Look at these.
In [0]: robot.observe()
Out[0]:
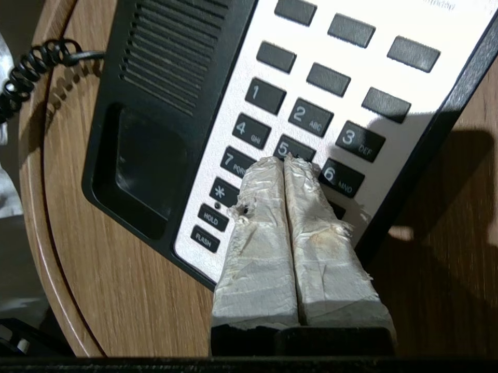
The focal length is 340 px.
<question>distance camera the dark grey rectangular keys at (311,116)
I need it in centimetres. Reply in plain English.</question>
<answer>About 11.9 centimetres from the camera.</answer>
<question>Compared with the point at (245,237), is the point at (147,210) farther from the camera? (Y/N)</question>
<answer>Y</answer>
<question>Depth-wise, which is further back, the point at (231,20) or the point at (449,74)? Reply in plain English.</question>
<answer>Farther: the point at (231,20)</answer>
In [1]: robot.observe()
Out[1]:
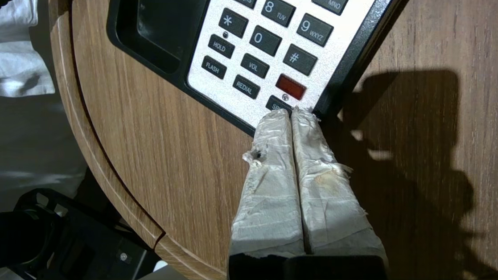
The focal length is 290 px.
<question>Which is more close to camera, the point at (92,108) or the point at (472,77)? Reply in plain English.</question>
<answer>The point at (472,77), by the look of it.</answer>
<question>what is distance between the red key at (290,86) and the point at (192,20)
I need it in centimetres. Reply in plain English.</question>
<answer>That's roughly 6.7 centimetres.</answer>
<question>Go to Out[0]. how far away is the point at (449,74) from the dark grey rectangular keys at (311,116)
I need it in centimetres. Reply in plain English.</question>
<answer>About 4.4 centimetres apart.</answer>
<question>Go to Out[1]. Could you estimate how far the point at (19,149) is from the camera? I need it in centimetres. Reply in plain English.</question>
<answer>Looks like 51.4 centimetres.</answer>
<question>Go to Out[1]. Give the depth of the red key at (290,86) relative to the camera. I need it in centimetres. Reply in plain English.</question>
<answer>It's about 13.8 centimetres away.</answer>
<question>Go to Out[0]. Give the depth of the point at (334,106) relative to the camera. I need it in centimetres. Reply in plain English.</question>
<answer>Depth: 11.5 centimetres.</answer>
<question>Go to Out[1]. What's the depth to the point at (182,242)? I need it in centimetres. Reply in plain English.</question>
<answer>Its depth is about 23.7 centimetres.</answer>
